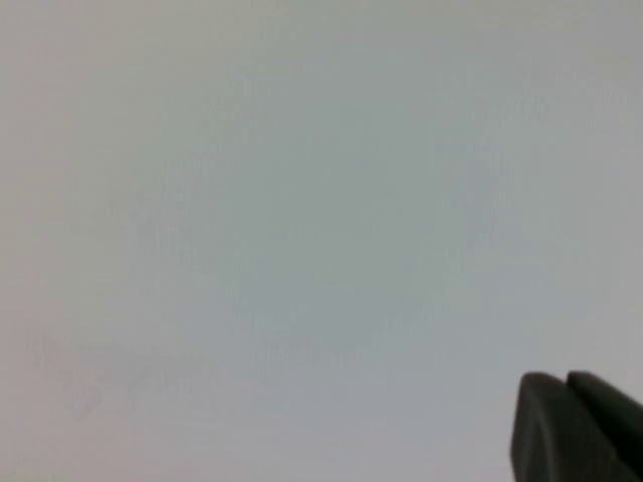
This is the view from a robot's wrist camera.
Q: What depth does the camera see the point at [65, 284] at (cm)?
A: 50.0 centimeters
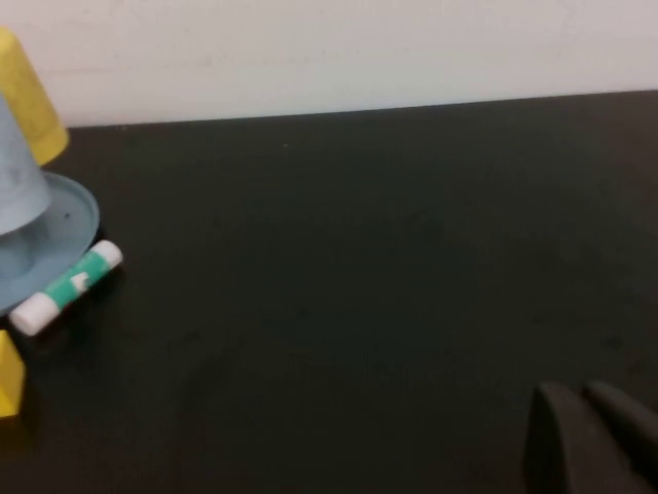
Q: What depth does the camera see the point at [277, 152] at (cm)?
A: 50.5 centimeters
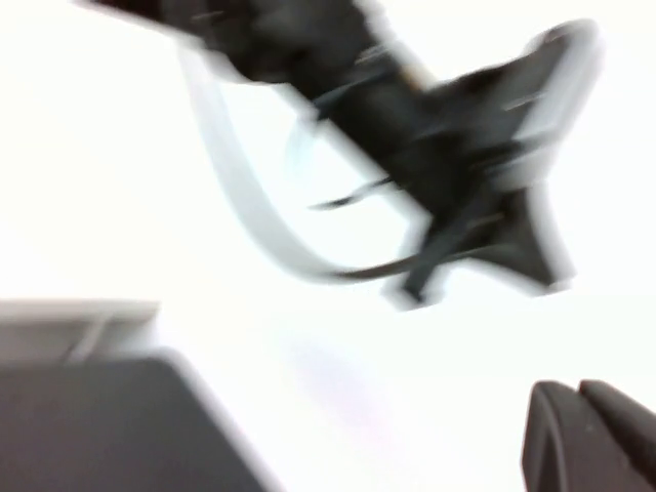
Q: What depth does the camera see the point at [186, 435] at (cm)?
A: 74.6 centimeters
